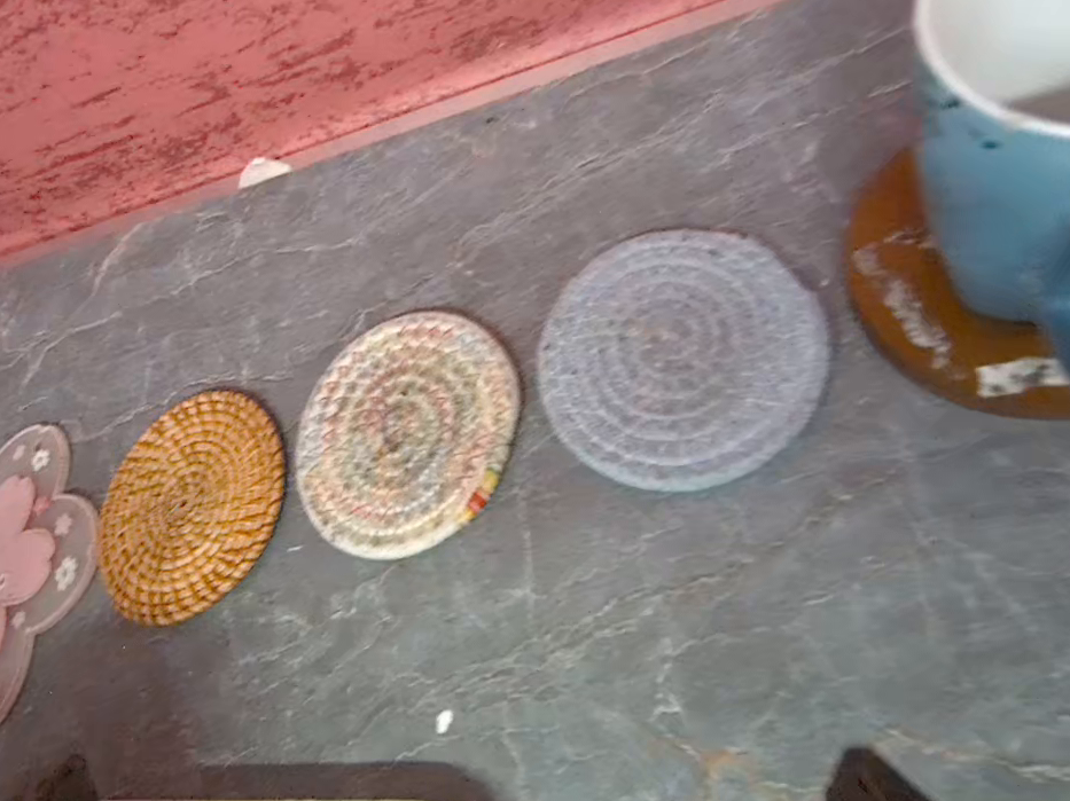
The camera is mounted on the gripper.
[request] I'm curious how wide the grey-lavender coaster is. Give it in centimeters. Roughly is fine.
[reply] Close to 10cm.
